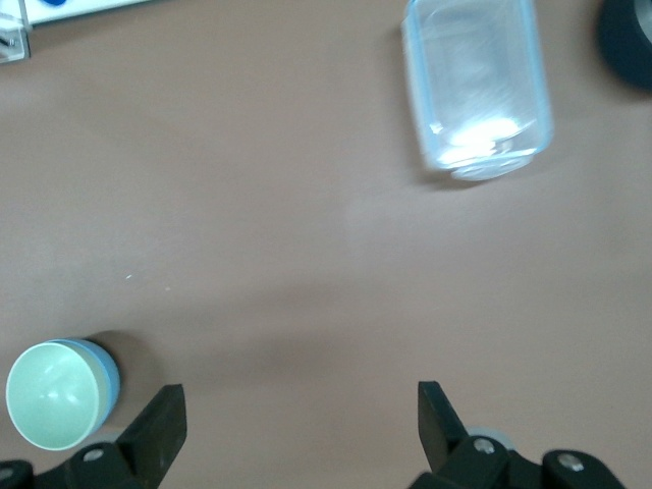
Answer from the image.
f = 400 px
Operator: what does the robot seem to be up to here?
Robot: it's hard to be sure, but it may be about to pick up or move something on the table, as the gripper looks empty.
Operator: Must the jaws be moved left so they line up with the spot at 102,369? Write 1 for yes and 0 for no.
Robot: 1
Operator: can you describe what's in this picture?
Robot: a black two-fingered gripper hovers over a plain brownish surface with stacked pale green and blue cups, a clear plastic container, and a couple of partly visible objects at the top corners.
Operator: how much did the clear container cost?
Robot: can't tell from the photo
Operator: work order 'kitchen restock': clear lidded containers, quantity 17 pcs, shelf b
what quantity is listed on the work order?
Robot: 17 pcs
